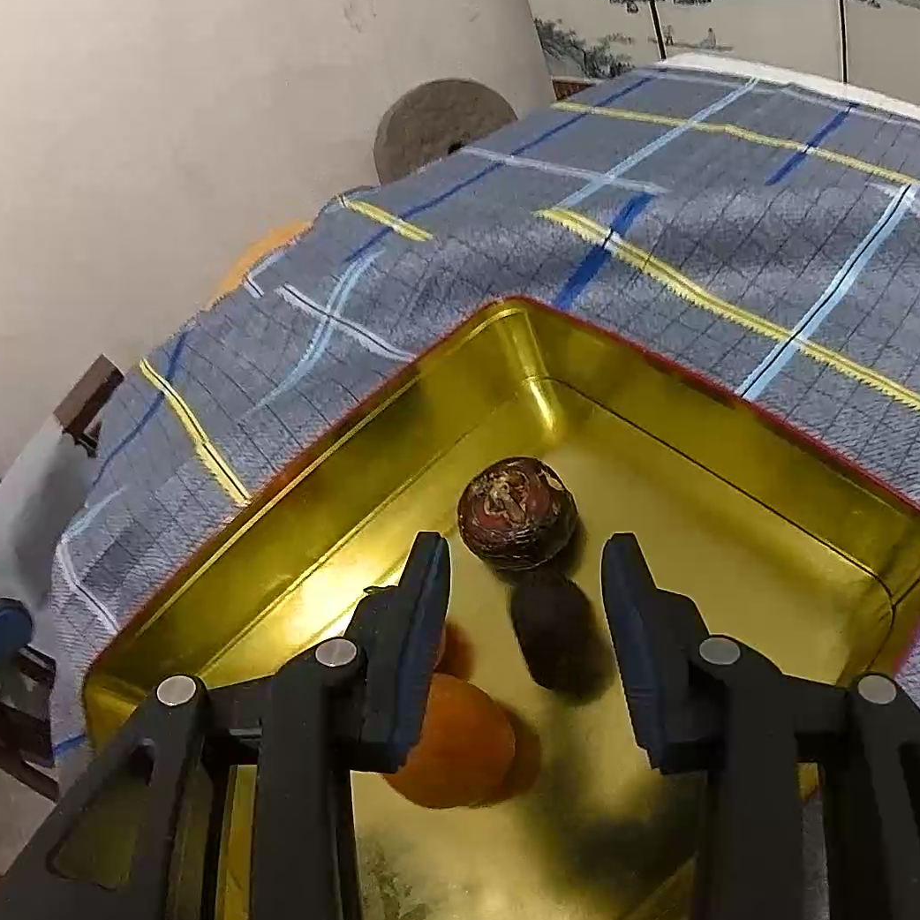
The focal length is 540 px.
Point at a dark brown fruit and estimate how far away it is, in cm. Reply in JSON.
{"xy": [517, 517], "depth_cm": 16.8}
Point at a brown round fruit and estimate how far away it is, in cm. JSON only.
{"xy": [459, 765], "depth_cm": 11.7}
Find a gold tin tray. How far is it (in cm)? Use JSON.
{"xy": [792, 549], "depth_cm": 15.7}
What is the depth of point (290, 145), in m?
1.296
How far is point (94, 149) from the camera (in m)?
0.978
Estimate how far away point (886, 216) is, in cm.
20.7
